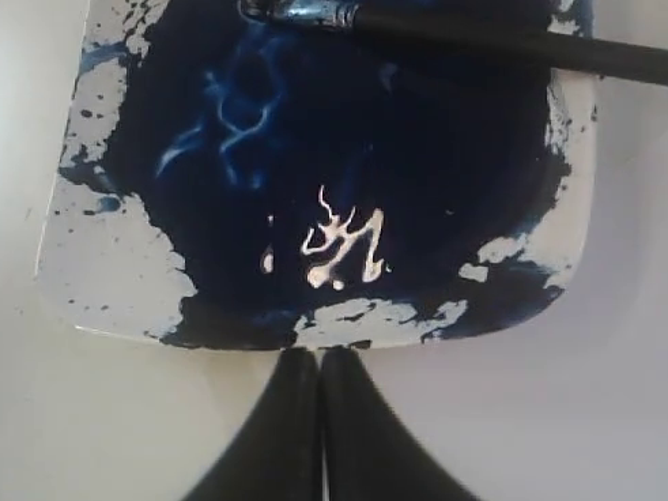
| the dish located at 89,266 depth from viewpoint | 0.310m |
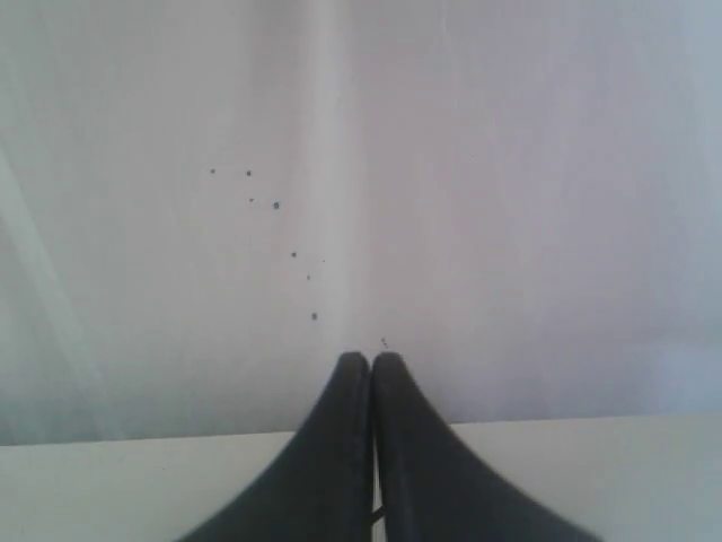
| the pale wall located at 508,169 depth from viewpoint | 0.756m |
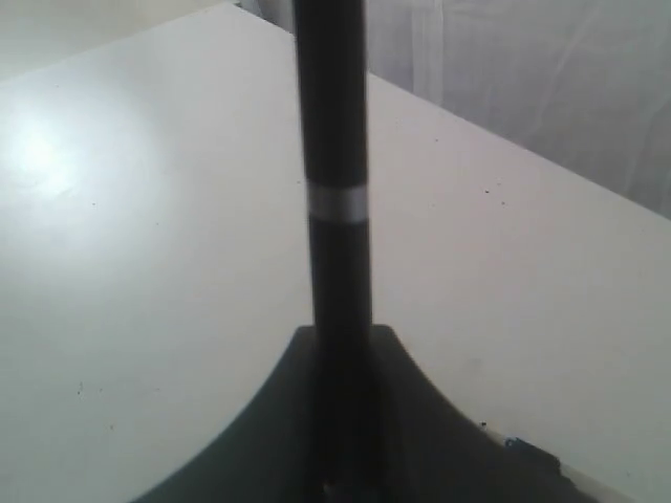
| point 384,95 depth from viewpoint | 0.652m |
